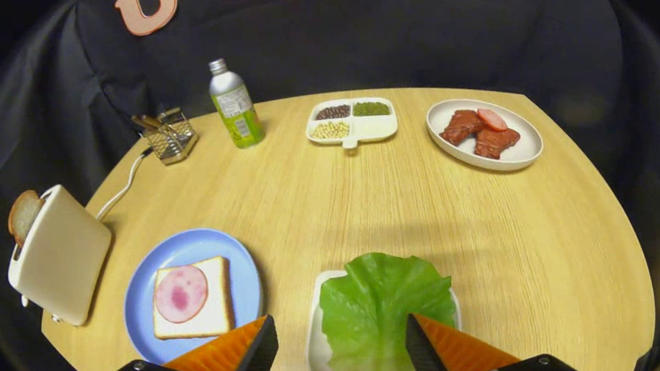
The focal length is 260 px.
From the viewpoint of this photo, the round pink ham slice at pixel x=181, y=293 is 9.4 inches away.
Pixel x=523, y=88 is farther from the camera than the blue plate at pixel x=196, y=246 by 9.2 inches.
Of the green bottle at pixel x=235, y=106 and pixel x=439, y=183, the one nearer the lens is pixel x=439, y=183.
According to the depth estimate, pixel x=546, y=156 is 13.3 inches from the camera.
